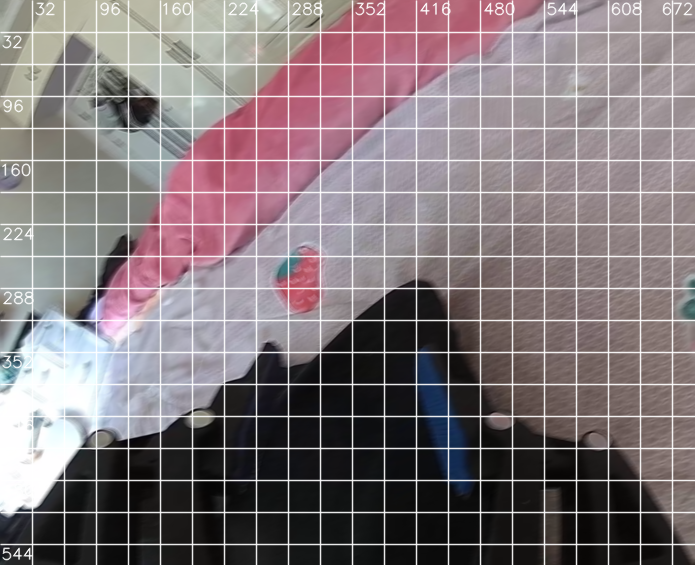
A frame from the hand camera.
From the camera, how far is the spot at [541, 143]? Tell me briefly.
Its depth is about 7.3 inches.
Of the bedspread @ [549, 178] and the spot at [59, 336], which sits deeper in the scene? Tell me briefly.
The spot at [59, 336], I'd say.
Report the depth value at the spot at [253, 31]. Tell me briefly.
It's 74.3 inches away.
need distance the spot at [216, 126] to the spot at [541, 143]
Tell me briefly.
Around 17.3 inches.
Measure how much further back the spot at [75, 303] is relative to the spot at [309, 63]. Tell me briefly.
56.9 inches farther.
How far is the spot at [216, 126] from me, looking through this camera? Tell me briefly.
17.7 inches.
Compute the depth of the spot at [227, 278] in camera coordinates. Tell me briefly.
Maybe 16.8 inches.
